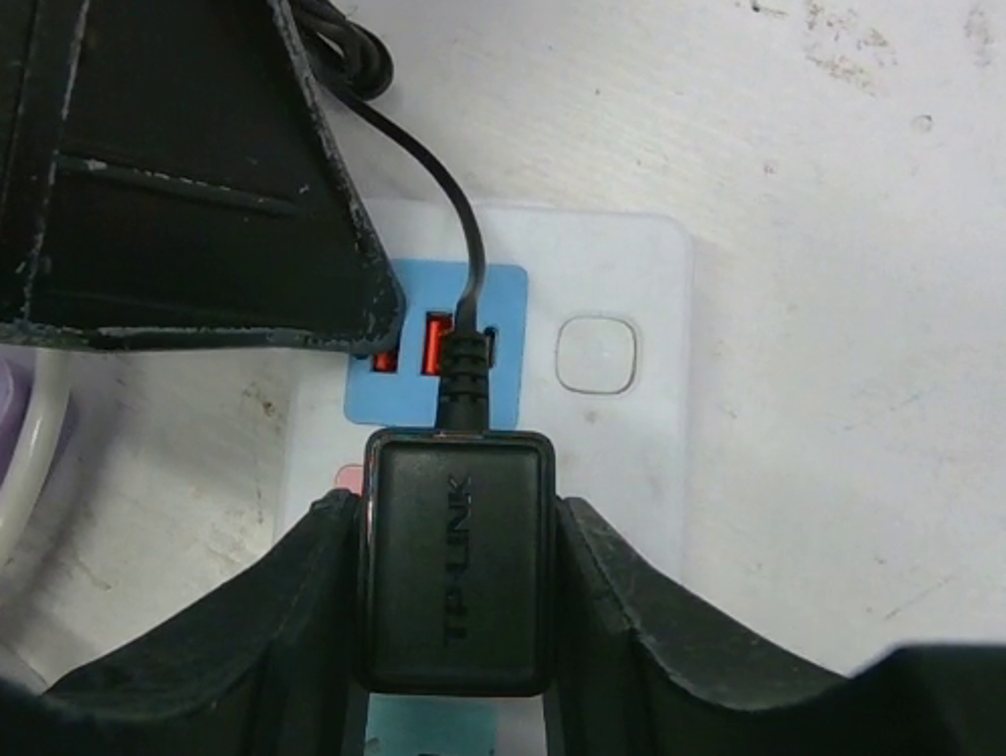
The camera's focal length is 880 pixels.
When you look at this picture and think about how far things are from the camera, which would you say is nearer, the black plug @ (457, 560) or the white power strip @ (600, 348)?
the black plug
How far do you reckon the white power strip @ (600, 348) is from the black plug @ (457, 560), in centimetres? A rough figure will do.
~6cm
Could you tell me whether the black plug @ (457, 560) would fit into a gap 3.7cm wide? (Y/N)
Y
